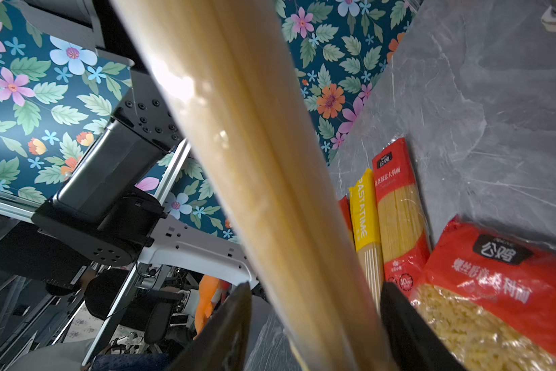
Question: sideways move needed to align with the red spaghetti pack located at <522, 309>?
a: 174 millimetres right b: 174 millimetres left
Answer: a

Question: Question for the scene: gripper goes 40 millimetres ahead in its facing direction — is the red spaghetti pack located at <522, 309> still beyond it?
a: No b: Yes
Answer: b

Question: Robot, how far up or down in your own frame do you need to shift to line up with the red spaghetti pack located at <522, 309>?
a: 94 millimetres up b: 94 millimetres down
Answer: b

